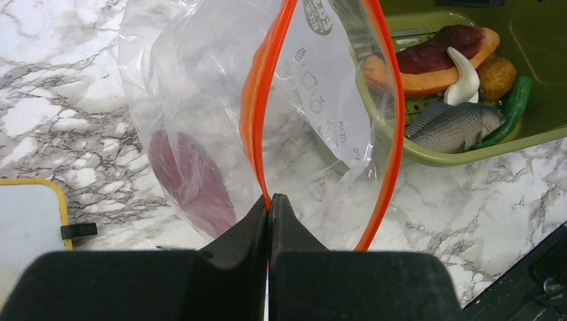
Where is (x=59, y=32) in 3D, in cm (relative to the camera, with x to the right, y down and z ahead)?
(-28.6, -16.6, 36.1)

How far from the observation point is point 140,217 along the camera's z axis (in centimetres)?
32.2

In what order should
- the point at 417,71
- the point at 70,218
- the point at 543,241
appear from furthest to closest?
the point at 543,241 → the point at 417,71 → the point at 70,218

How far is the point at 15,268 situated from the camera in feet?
0.788

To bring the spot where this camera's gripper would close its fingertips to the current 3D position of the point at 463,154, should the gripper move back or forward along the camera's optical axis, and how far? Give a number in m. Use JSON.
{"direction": "forward", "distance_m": 0.079}

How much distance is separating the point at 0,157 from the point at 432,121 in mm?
509

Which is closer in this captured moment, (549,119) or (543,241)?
(549,119)

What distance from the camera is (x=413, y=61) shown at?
40.5cm

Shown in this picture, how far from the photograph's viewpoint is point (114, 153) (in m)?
0.335

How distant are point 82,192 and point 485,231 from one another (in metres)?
0.523

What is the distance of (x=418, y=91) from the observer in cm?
38.6

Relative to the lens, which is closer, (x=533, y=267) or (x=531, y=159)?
(x=533, y=267)

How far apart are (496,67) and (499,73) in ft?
0.035

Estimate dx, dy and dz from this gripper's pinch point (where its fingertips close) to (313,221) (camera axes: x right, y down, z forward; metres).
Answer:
(0.041, 0.053, 0.213)

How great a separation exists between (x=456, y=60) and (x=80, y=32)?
0.506 metres

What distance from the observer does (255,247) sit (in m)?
0.083

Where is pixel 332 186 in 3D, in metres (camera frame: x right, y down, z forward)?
(0.061, 0.029, 0.380)

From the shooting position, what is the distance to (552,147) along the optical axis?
48.2 centimetres

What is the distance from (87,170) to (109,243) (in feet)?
0.284

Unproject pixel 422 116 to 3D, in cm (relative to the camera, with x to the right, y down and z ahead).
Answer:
(18.3, -6.4, 38.8)

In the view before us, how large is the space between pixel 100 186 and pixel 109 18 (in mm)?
228

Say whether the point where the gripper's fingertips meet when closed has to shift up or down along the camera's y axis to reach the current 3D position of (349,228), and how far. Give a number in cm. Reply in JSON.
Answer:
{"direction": "down", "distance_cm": 6.4}

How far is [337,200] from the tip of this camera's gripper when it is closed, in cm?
24.1

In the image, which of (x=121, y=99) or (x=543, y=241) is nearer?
(x=121, y=99)

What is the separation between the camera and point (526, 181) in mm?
451

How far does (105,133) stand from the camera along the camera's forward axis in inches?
13.33

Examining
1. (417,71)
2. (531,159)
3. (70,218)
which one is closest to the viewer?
(70,218)
